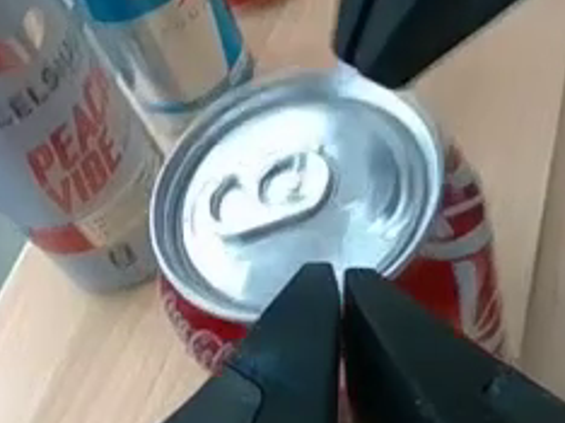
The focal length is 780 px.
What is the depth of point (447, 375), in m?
0.072
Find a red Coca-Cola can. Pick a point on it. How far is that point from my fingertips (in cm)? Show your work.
Where the fingertips would meet: at (340, 298), depth ≈ 11.0 cm
Red Coca-Cola can: at (312, 175), depth ≈ 13.8 cm
Forward = object depth − fingertip depth = 13.8 − 11.0 = 2.8 cm
Right of the fingertips ≈ -0.2 cm
Down from the fingertips ≈ -1.7 cm
Total distance = √(forward² + right² + down²) = √(2.8² + (-0.2)² + (-1.7)²) = 3.3 cm
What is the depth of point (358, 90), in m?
0.144
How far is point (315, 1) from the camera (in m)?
0.359
